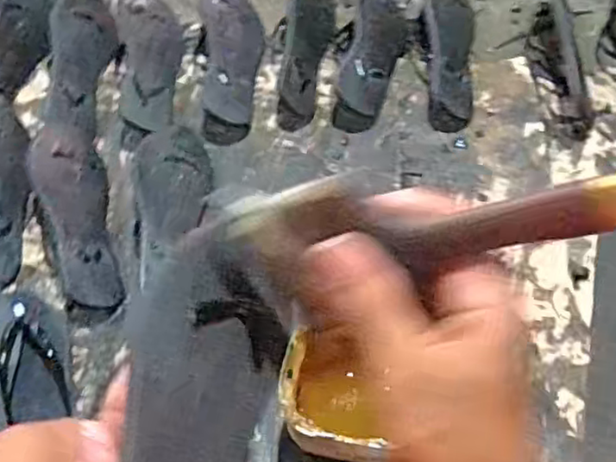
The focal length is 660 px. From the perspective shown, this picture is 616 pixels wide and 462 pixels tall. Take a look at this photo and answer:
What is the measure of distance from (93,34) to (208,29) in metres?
0.148

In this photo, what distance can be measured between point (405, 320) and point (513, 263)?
1.559ft

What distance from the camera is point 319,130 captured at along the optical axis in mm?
827

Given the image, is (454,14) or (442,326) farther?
(454,14)

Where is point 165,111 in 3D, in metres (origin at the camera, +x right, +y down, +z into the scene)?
(-0.177, -0.148, 0.836)

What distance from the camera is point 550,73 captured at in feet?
2.671

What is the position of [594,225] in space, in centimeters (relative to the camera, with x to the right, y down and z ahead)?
(10.5, -0.2, 23.9)

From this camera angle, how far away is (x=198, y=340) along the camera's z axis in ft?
1.003

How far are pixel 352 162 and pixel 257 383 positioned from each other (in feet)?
1.604

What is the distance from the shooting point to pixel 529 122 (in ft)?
2.573

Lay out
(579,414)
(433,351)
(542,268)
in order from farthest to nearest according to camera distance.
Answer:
(542,268) → (579,414) → (433,351)

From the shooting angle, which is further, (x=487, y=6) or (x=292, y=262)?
(x=487, y=6)

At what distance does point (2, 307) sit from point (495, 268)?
0.522 meters

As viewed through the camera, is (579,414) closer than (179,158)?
Yes

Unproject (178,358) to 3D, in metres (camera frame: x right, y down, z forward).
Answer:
(-0.058, 0.058, 0.298)

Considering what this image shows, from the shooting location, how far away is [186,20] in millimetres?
900

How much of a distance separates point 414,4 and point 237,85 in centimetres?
26.5

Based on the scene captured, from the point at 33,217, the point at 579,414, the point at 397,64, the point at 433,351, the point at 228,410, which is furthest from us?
the point at 397,64

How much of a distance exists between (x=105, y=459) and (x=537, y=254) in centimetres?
55.1

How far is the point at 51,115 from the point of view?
798 mm

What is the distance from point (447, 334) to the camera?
10.55 inches

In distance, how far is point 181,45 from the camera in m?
0.882

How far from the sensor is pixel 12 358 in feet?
2.180
